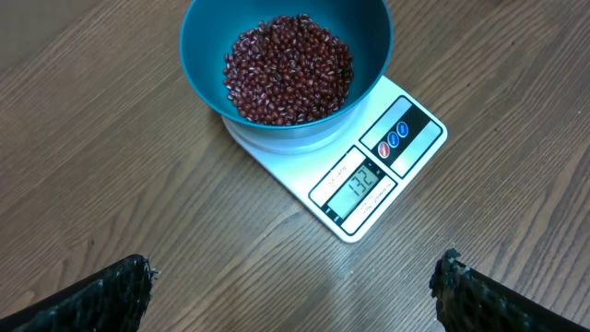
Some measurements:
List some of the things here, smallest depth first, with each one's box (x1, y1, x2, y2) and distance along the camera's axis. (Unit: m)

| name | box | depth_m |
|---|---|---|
| teal bowl | [180, 0, 394, 131] | 0.267 |
| white digital kitchen scale | [223, 77, 447, 243] | 0.280 |

